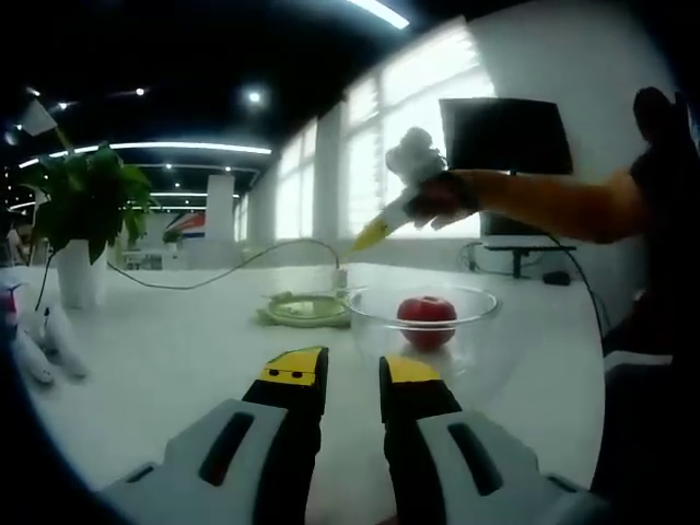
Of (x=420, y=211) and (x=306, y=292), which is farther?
(x=306, y=292)

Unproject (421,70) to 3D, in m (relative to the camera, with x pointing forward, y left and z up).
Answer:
(1.486, -0.549, 1.586)

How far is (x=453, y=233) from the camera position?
140.0 cm

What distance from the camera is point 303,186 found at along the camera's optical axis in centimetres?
323.1

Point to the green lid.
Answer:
(304, 310)

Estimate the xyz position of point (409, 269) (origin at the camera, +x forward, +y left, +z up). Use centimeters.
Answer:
(107.1, -24.1, -7.5)

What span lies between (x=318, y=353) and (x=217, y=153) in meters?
5.026

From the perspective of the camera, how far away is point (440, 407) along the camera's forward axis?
0.214 ft

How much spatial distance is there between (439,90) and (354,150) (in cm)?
110.8

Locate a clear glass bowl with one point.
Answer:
(482, 305)

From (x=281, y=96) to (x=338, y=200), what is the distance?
1.964 metres

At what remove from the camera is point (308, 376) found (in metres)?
0.084

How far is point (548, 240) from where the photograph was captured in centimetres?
68.3

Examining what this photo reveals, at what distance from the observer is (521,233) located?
0.812 metres

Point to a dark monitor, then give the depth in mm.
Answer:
(505, 133), 756 mm

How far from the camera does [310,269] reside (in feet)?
3.399

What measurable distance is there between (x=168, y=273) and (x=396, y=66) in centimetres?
247.0

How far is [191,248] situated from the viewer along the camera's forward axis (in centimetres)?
150.8

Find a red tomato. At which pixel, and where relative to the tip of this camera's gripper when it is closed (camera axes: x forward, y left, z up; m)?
(426, 311), offset (0.103, -0.073, -0.009)

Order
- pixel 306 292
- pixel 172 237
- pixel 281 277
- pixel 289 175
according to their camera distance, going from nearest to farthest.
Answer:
1. pixel 306 292
2. pixel 281 277
3. pixel 172 237
4. pixel 289 175
